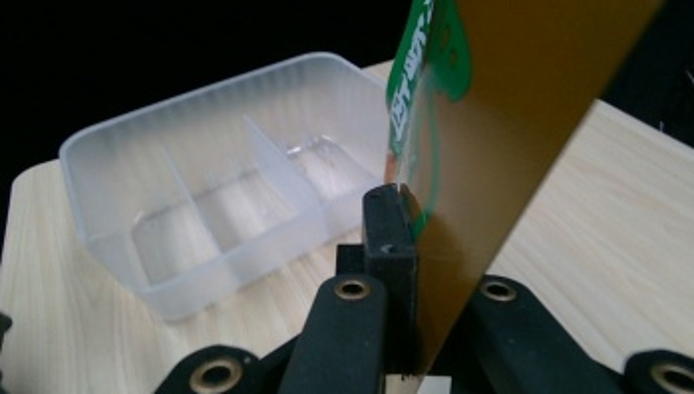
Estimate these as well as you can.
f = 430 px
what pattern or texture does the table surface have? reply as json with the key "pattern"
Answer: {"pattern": "wood grain"}
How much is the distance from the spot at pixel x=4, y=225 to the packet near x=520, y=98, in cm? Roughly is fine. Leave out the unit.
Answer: 123
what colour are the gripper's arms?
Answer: the gripper's arms are black.
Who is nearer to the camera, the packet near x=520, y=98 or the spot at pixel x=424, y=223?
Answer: packet near x=520, y=98
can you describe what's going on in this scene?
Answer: a gripper is holding a flat brown and green item upright in front of the camera. behind it, an open, see-through plastic container with dividers sits on a light table. the background is very dark.
